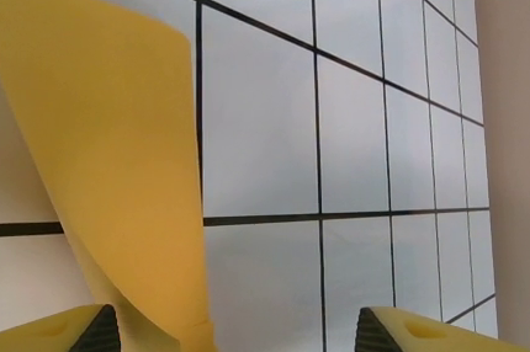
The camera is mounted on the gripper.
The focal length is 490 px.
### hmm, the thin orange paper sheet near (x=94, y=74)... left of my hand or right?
left

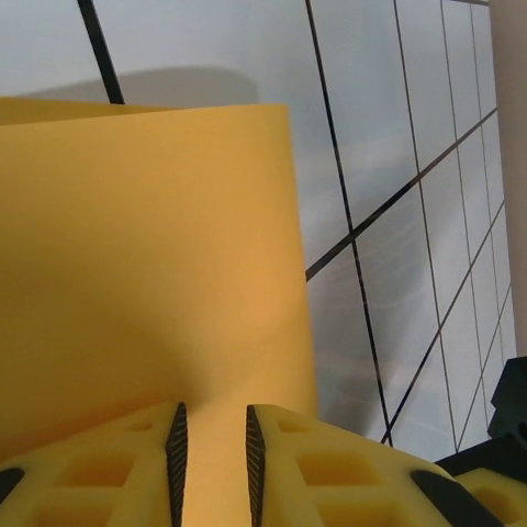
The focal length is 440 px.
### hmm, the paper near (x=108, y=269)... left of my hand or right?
left

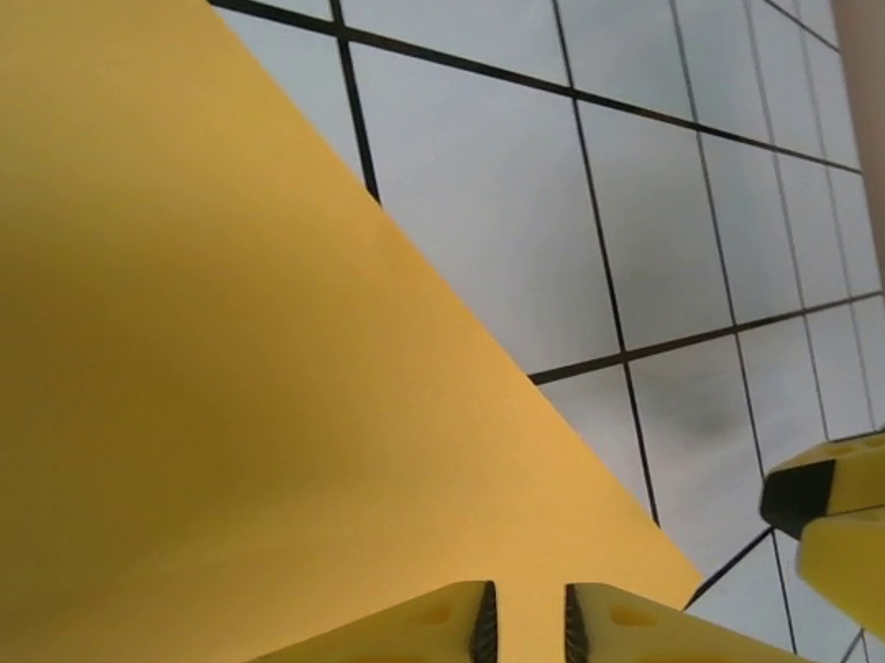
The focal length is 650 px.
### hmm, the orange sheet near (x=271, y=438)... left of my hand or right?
left

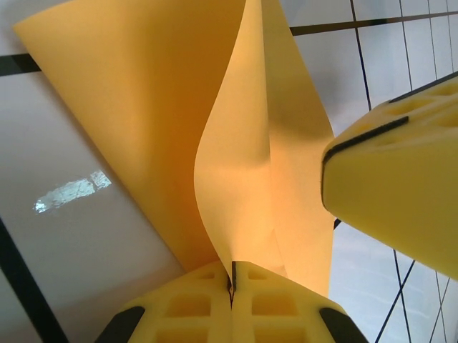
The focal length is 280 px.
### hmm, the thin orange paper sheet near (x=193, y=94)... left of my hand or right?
left

